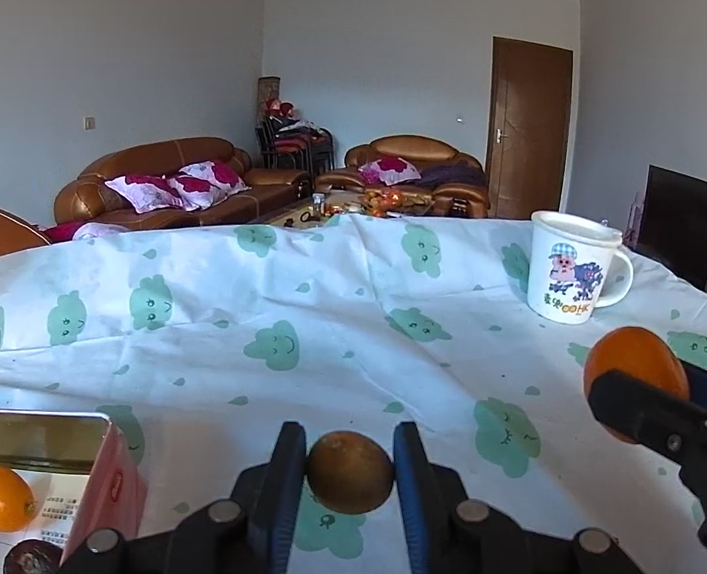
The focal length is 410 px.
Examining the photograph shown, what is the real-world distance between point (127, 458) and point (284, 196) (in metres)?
3.23

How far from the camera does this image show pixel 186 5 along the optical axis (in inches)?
112.85

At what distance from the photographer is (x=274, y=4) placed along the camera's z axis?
13.055 ft

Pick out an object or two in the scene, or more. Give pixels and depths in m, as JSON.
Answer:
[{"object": "small brown-green round fruit", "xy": [351, 474], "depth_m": 0.104}, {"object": "open pink tin", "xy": [27, 432], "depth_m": 0.159}]

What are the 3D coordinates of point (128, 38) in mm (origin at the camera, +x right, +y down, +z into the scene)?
(-1720, -2010, 2383)

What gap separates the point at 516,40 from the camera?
3.54m

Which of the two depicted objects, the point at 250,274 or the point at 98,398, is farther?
the point at 250,274

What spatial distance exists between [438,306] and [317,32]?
15.458 feet

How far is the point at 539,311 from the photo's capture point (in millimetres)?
390

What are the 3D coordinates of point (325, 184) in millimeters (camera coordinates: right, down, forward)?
(-245, -906, 3495)

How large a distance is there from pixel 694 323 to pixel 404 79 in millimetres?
4348

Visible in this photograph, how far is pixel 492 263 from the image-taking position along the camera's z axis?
44.4 cm

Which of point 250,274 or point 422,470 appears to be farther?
point 250,274

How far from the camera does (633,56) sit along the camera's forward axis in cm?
229.0

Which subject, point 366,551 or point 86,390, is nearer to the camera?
point 366,551

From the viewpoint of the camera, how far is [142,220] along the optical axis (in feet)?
6.47

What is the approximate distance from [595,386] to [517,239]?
390mm

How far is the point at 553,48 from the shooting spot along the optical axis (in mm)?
3458
